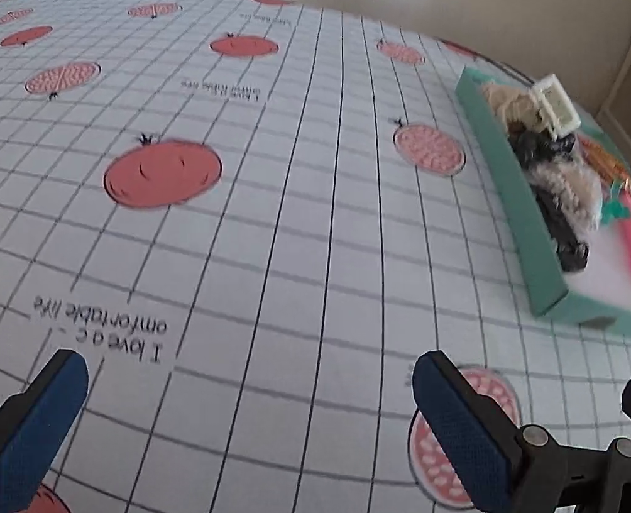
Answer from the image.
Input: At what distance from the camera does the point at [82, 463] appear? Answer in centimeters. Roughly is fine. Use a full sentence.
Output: The point at [82, 463] is at a depth of 11 centimeters.
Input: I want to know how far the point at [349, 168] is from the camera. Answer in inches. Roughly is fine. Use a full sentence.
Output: The point at [349, 168] sits 10 inches from the camera.
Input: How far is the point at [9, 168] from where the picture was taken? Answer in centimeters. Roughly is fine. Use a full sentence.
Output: The estimated depth of the point at [9, 168] from the camera is 19 centimeters.
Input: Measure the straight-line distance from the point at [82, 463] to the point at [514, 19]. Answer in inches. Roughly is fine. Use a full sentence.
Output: The distance separating the point at [82, 463] and the point at [514, 19] is roughly 30 inches.
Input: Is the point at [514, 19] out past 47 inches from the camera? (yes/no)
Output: no
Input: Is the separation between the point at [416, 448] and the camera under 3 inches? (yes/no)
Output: no
